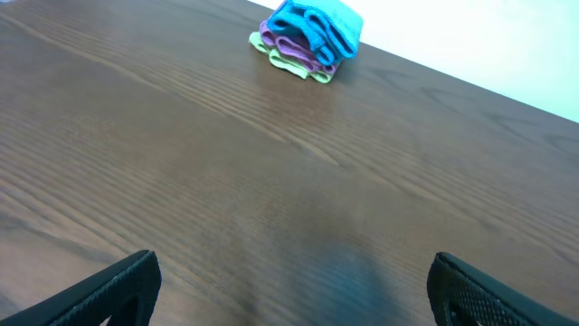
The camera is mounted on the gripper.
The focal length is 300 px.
approach-axis distance from the jaw tips to the blue cloth near column 317, row 26 - 32.4 cm
the blue cloth near column 317, row 26 left/right from fingers - right by 3.1 cm
Up or down in image to aim the fingers at the blue cloth near column 317, row 26 - up
